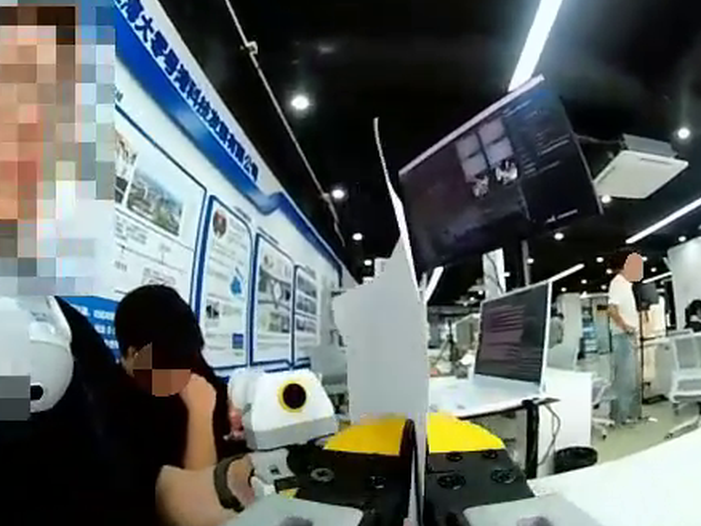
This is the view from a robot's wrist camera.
What margin of depth does pixel <362, 205> have over pixel <573, 427> (cm)?
Approximately 275 centimeters
Depth of pixel <308, 131> from the viewer (cm)?
Approximately 293 centimeters
Is pixel <448, 144> nearer the camera than pixel <658, 155>, or is it the reverse?
Pixel <448, 144>
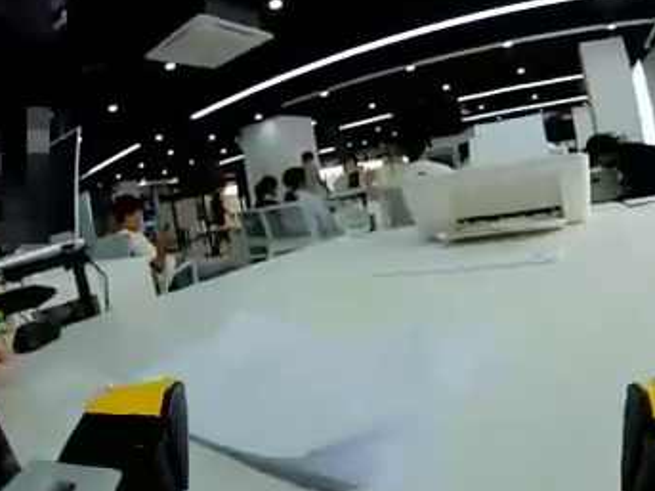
What margin of depth does pixel <62, 293> have over the printer at <495, 197> (cm)?
Approximately 102 centimeters
Depth of pixel <209, 354> from the viewer (cm)?
Approximately 40 centimeters
Is pixel <126, 216> nearer the camera than pixel <422, 188>, or is it the reverse?
Pixel <422, 188>
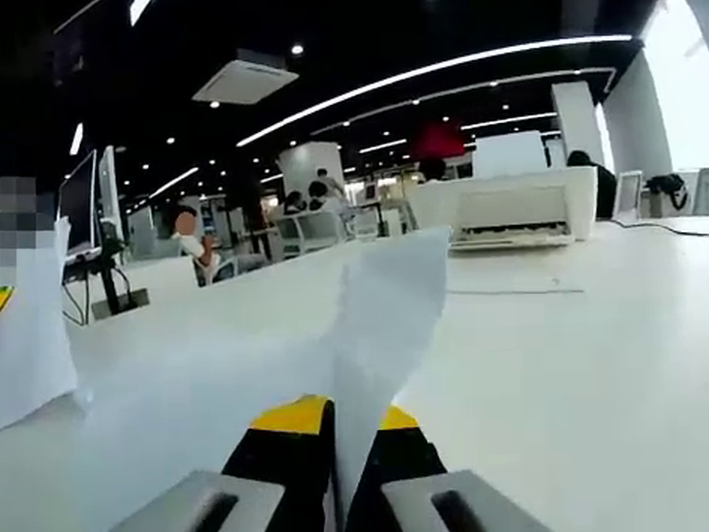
What margin of depth does pixel <177, 224> have over pixel <559, 423> (cm)?
Approximately 239 centimeters
Depth of the white desktop printer at <511, 206> from the viewer (cm)?
Approximately 60 centimeters
Is pixel <567, 430> nearer the camera than pixel <134, 438>, or is it the reverse?
Pixel <567, 430>
